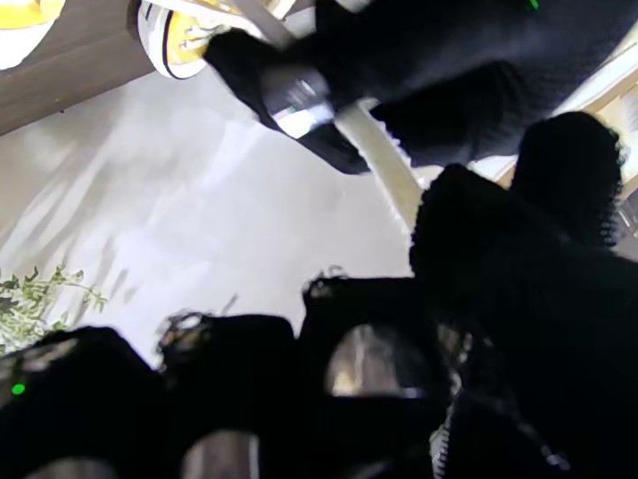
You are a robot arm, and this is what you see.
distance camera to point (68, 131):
0.50 metres
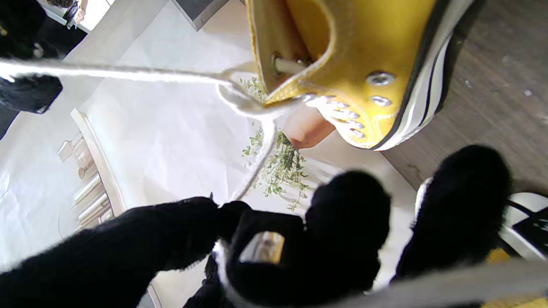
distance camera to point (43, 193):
0.75 metres
